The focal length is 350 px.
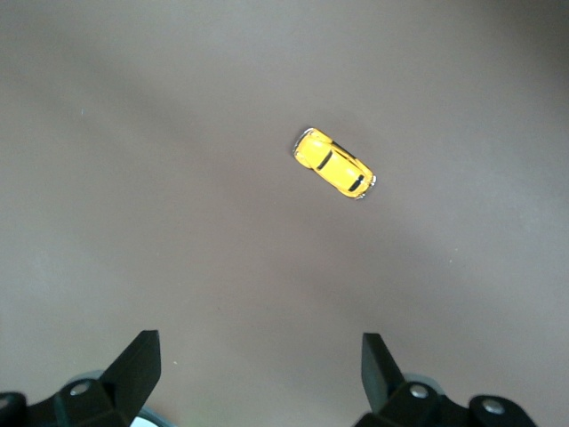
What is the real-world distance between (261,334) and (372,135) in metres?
0.34

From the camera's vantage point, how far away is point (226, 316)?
536 mm

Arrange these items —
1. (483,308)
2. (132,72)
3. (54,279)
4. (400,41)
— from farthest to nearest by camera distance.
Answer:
1. (54,279)
2. (483,308)
3. (132,72)
4. (400,41)

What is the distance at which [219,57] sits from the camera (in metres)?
0.42

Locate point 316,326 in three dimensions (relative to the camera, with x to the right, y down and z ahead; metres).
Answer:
(0.045, 0.170, 0.525)

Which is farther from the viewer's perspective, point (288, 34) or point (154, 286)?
point (154, 286)

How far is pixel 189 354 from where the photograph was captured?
56.4 cm

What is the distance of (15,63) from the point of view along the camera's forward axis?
45.0cm

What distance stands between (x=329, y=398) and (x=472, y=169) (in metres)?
0.41

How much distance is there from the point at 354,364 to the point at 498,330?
0.22 meters

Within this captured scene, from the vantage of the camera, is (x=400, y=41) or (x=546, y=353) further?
(x=546, y=353)

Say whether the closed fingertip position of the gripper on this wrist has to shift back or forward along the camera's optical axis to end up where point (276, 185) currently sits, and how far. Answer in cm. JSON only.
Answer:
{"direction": "forward", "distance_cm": 30.8}

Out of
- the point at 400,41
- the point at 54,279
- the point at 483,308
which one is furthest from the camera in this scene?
the point at 54,279

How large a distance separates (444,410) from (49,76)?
21.97 inches

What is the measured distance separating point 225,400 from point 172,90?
50.3cm

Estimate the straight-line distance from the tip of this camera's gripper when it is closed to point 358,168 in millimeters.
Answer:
300

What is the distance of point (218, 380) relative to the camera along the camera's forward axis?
22.65 inches

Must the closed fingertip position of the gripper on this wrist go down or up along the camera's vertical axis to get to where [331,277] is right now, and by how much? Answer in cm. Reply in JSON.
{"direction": "down", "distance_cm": 3.2}

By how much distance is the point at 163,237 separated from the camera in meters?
0.51

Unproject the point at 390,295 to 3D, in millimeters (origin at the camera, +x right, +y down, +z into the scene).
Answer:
(151, 118, 499)

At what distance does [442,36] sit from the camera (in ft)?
1.30

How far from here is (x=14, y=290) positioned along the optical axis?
1.851 feet

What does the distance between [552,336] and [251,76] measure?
21.96 inches

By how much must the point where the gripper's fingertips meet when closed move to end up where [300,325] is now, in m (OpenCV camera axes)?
(0.031, 0.109, 0.363)

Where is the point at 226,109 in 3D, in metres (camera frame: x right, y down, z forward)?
(-0.078, -0.136, 0.445)

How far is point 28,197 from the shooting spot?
0.51m

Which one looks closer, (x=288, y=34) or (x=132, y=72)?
(x=288, y=34)
